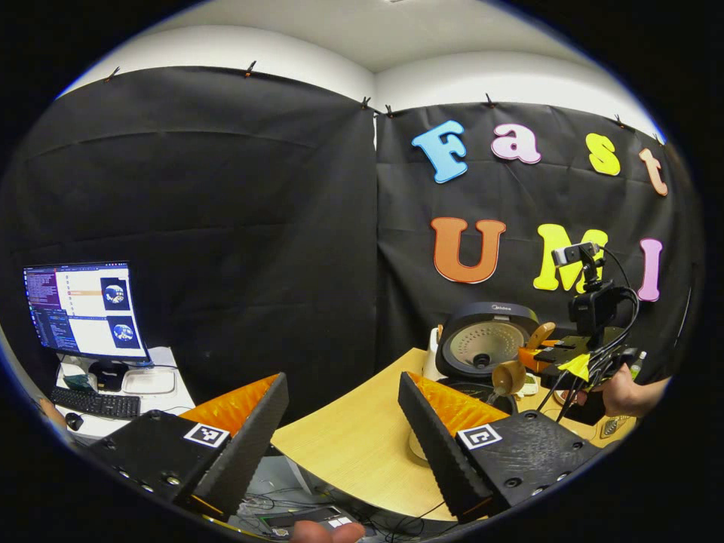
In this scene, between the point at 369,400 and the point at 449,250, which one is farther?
the point at 449,250

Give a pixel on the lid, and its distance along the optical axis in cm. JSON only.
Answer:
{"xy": [499, 308], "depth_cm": 37.9}

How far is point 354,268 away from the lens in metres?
1.020

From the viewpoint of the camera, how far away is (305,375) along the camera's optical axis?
0.933 meters

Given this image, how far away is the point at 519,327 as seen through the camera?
365 mm

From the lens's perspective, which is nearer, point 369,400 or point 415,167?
point 369,400

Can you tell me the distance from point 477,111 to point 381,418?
142.0 cm

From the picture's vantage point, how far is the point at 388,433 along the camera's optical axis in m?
0.456

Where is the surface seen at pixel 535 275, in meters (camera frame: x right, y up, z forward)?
(0.681, -0.016, 0.762)

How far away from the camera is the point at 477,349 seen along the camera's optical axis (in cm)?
45.3

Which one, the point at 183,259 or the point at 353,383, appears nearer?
the point at 183,259

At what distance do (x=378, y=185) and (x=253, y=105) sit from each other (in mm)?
711

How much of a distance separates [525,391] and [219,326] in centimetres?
104.5

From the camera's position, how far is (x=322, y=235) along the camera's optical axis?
2.988 feet

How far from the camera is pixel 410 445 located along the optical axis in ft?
1.281

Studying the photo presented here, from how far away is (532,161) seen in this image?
71.6cm

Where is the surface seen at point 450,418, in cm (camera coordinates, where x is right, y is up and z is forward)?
(4.2, -7.6, 8.5)

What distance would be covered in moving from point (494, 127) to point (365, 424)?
4.420 ft
